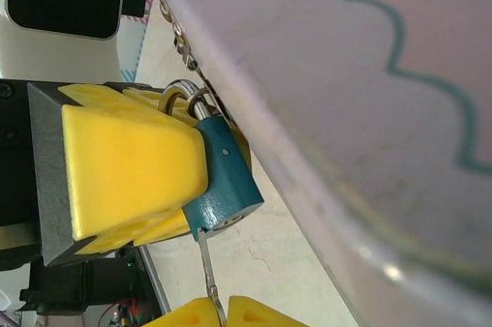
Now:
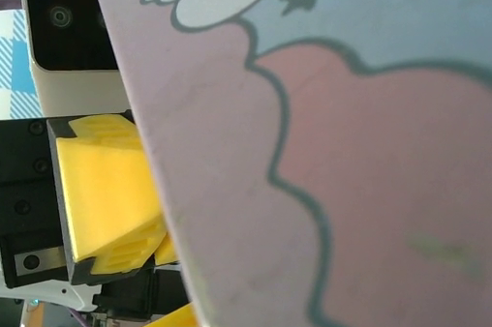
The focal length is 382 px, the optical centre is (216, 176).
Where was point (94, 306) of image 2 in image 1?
[22, 302]
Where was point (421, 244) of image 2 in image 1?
out of view
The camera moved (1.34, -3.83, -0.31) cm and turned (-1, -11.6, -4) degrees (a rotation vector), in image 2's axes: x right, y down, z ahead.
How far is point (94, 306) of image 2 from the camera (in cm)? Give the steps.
In image 1: (22, 302)
Lens distortion: small
With the camera's turn undone = (22, 302) rotated by (1, 11.6, 4) degrees = (105, 275)
Shift in y = 275 − 306 = -31 px
Pixels from centre = 275 − 176 = 99 px
Depth = (focal length × move down − pixels from centre × move ahead) ÷ shift = (382 × (-3.83) − 99 × (-0.31)) ÷ (-31) = (-1463.06 − (-30.69)) ÷ (-31) = -1432.37 ÷ (-31) = 46.2 cm
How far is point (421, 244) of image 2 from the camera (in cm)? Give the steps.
In image 1: out of view, so can't triangulate
Depth by eye ≈ 4.3 cm
